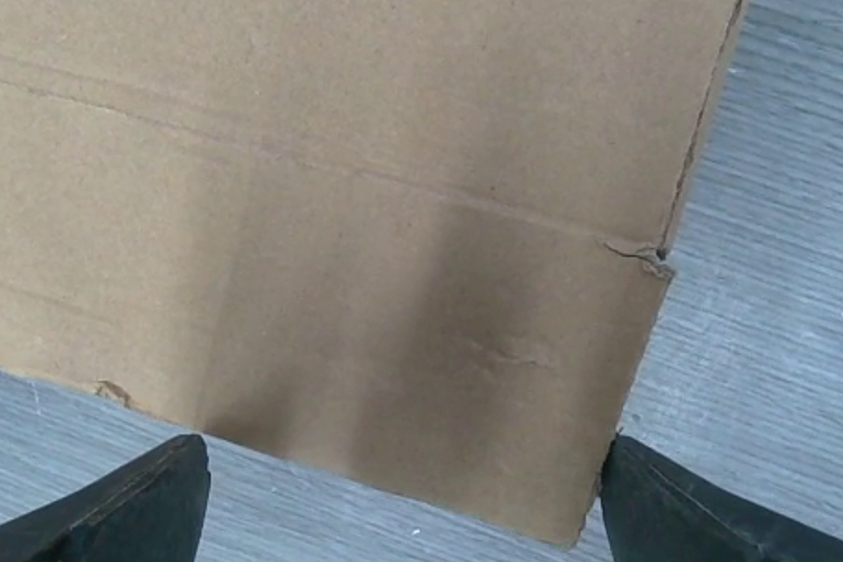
Operator: Measure the sideways offset of the cardboard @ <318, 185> from the jaws.
Robot: left: 1.4 cm
Operator: Along the gripper's pointing direction, how far is the fingertip plane from the cardboard?
Robot: ~2.8 cm
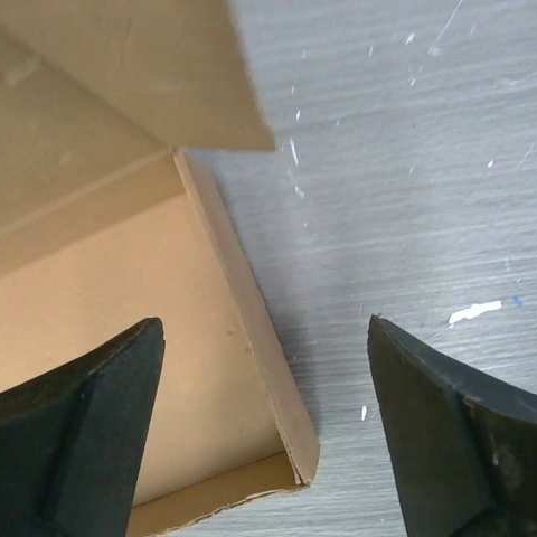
Operator: Measure the sideways offset of the cardboard @ <66, 228> from the jaws.
Robot: left: 12.9 cm
Operator: Along the gripper's pointing direction, how far is the fingertip plane from the cardboard @ <66, 228>?
Robot: ~12.2 cm
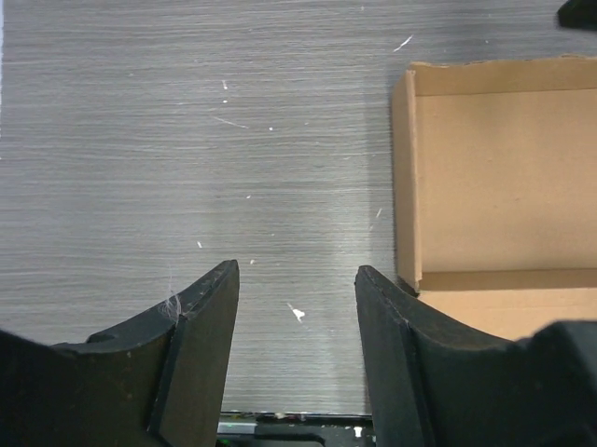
Operator: Measure the sideways offset of the cardboard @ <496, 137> from the jaws.
Robot: right: 19.7 cm
Operator: Along the gripper's pointing direction, how far is the fingertip plane from the cardboard?
Robot: ~21.4 cm
